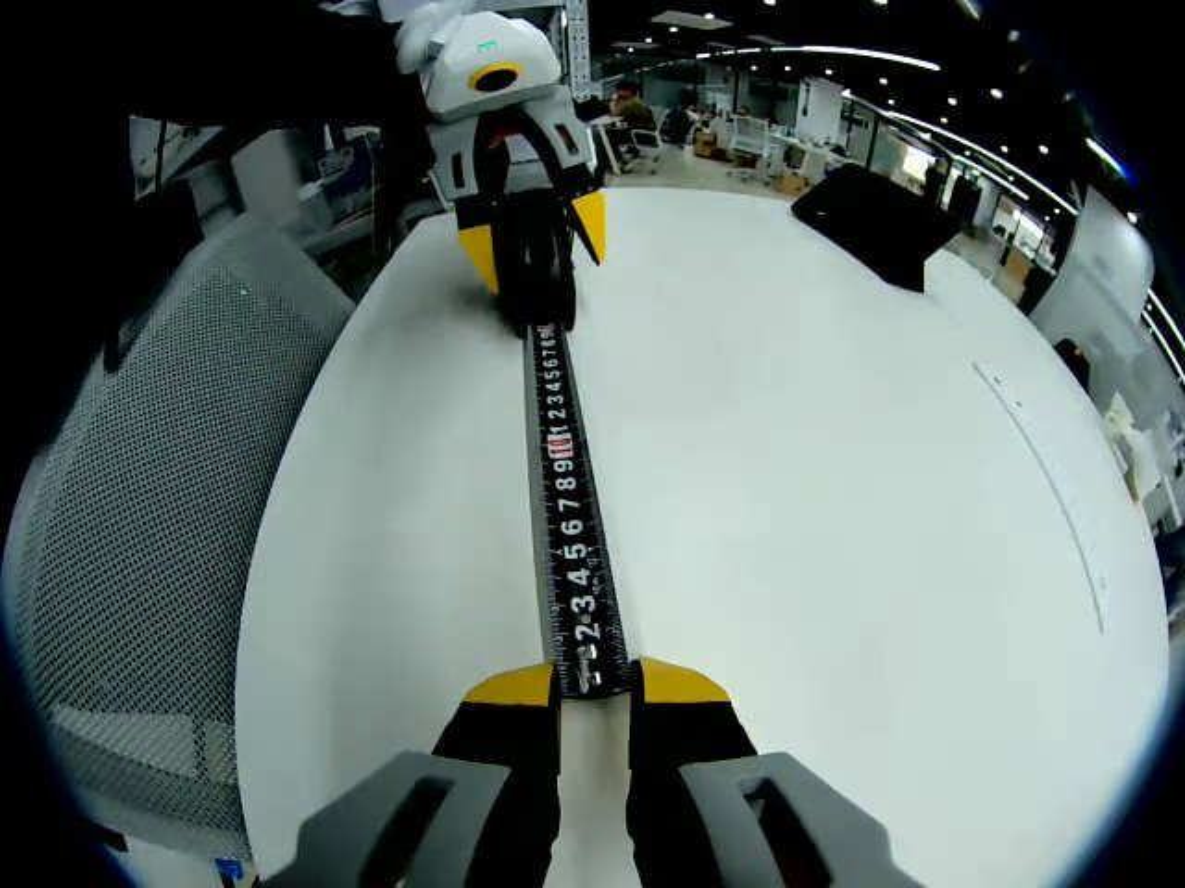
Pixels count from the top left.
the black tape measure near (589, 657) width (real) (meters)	0.02
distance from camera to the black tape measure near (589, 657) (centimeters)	12
